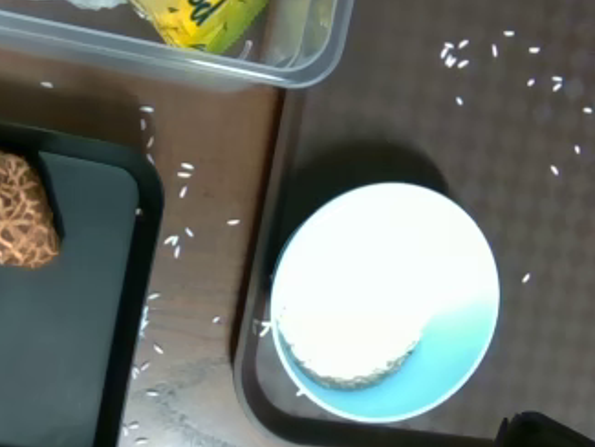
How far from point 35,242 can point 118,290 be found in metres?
0.05

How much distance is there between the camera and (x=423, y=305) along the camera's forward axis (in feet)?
1.12

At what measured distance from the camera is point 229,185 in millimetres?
321

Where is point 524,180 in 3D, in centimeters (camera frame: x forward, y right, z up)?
(37.0, 13.2, 2.5)

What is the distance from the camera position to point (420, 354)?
338 millimetres

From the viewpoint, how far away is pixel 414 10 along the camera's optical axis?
0.34m

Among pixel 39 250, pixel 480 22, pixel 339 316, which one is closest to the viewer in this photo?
pixel 39 250

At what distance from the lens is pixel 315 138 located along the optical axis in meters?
0.33

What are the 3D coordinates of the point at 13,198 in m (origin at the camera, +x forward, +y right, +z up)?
(0.265, -0.133, 0.012)

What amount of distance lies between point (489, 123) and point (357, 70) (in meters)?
0.09

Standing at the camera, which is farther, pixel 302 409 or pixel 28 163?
pixel 302 409

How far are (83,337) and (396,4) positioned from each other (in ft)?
0.81

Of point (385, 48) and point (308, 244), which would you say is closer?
point (308, 244)

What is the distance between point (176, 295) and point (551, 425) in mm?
250

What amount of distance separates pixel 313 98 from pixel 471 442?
228 millimetres

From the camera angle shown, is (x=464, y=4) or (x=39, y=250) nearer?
(x=39, y=250)

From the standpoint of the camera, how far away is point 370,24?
1.098 ft

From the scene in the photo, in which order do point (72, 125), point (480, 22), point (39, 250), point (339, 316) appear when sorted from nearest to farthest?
point (39, 250) → point (72, 125) → point (339, 316) → point (480, 22)

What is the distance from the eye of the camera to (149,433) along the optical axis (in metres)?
0.32

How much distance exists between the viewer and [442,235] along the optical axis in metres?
0.32

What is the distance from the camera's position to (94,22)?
29.1 centimetres

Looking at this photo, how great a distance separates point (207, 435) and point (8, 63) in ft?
0.74

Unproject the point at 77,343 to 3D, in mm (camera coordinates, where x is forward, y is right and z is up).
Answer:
(302, -116, -64)
